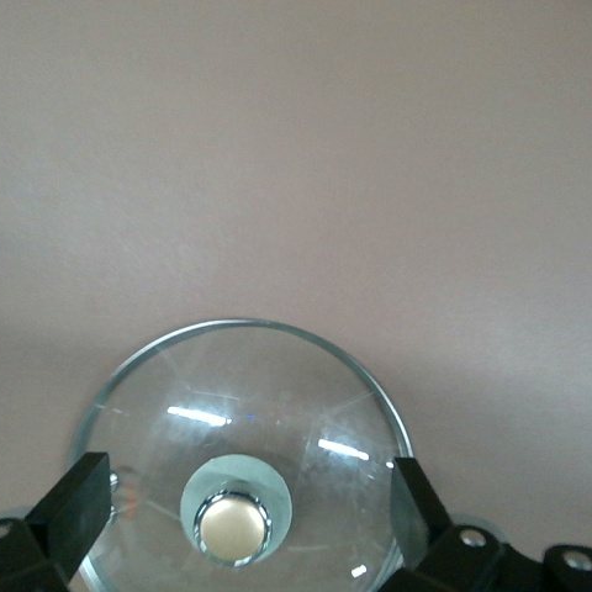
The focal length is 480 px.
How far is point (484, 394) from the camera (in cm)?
34.0
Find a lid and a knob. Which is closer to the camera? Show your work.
Lid: at (253, 396), depth ≈ 33.5 cm
Knob: at (232, 523), depth ≈ 27.5 cm
Comparison: 27.5 < 33.5
Closer to the camera: knob
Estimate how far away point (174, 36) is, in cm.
34.0
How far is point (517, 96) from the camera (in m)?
0.35
